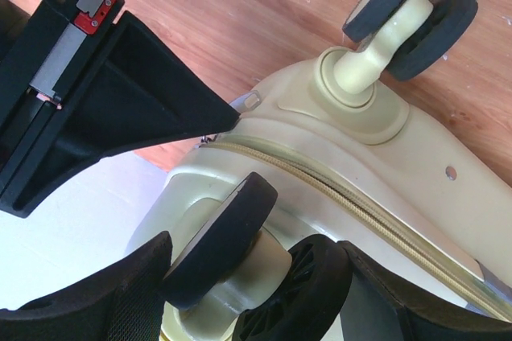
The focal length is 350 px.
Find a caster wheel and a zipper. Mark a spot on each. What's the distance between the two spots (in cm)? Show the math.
Caster wheel: at (280, 329), depth ≈ 10.1 cm
Zipper: at (309, 170), depth ≈ 18.3 cm
Difference in the image plane ≈ 5.6 cm
Depth difference = 18.3 - 10.1 = 8.2 cm
Total distance = sqrt(difference in the image plane^2 + depth difference^2) = sqrt(5.6^2 + 8.2^2) = 9.9 cm
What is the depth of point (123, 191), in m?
0.633
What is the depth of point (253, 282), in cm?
11.6
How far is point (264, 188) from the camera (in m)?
0.123
